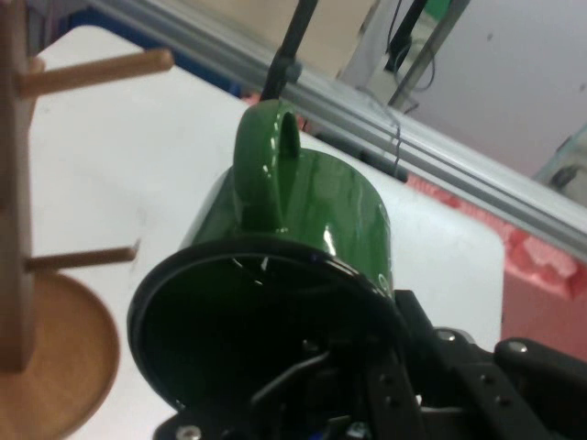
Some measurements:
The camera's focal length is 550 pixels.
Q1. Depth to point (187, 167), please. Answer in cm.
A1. 62.4 centimetres

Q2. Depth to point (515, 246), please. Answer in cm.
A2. 115.2 centimetres

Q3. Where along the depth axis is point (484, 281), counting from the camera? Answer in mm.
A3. 674 millimetres

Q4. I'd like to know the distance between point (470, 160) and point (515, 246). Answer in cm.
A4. 30.8 centimetres

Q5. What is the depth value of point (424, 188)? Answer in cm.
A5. 97.7 centimetres

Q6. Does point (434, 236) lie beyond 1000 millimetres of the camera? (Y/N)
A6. N

